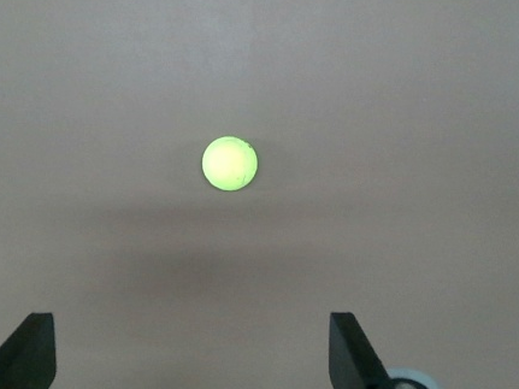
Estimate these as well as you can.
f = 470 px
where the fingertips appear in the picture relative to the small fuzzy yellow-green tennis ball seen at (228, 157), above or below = below
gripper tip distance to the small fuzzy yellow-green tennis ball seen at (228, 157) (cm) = 39
